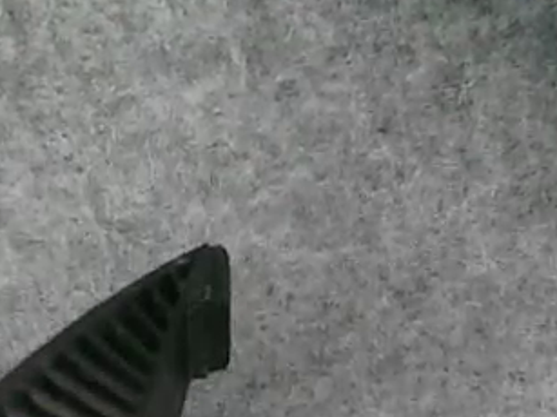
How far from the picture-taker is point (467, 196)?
0.209m

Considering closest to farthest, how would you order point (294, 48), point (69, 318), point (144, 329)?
point (144, 329), point (294, 48), point (69, 318)

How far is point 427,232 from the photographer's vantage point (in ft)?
0.700

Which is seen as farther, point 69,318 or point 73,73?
point 69,318

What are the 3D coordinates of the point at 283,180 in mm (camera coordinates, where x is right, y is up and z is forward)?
(1, 7, 207)

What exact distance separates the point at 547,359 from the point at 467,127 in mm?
72

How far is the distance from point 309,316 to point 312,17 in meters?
0.081

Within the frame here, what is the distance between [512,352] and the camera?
0.228 meters

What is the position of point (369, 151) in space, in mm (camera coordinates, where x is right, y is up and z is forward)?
(23, 14, 204)

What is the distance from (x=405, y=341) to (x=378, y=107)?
2.65 inches

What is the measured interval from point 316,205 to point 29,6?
0.085 metres

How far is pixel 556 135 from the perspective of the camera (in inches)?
7.99

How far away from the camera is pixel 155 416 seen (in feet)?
0.336

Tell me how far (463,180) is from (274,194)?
4.8 centimetres

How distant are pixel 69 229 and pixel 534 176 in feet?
0.392

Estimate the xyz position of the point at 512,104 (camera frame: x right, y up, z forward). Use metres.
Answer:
(0.058, 0.026, 0.200)

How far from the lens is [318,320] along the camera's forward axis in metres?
0.223

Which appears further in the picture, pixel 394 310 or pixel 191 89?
pixel 394 310

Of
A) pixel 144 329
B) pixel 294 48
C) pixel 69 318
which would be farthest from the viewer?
pixel 69 318

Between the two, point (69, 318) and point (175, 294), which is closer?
point (175, 294)

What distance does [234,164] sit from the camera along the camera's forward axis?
205mm

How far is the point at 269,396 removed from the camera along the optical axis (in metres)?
0.231

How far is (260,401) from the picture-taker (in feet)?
0.761
